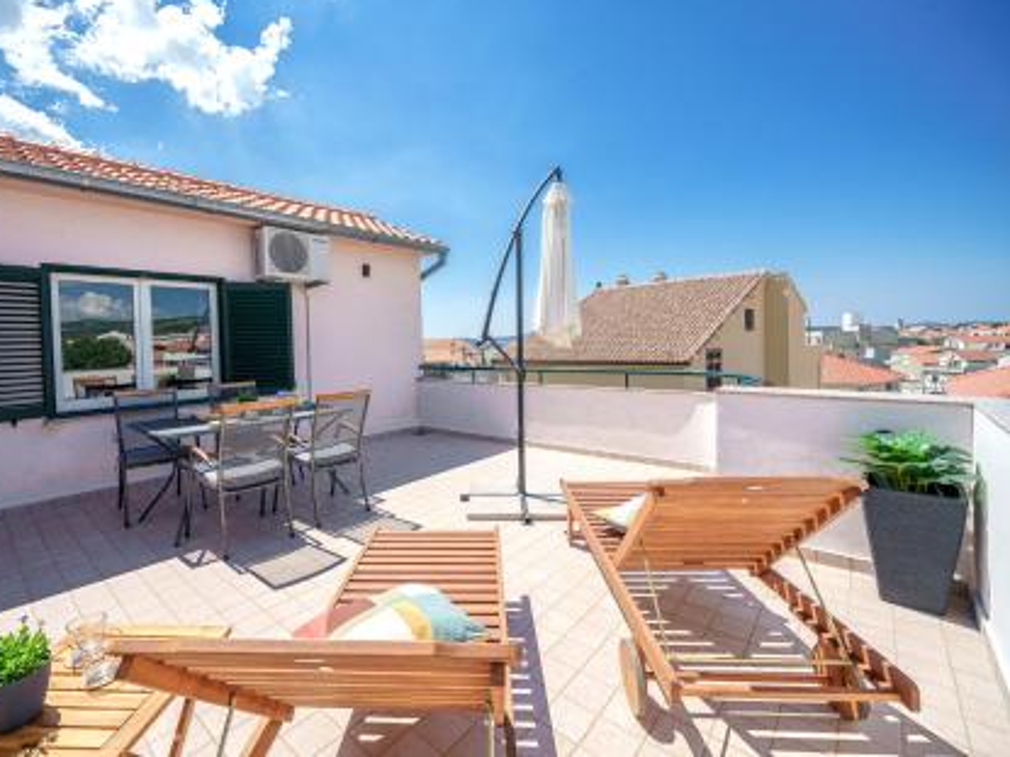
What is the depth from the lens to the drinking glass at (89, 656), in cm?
164.7
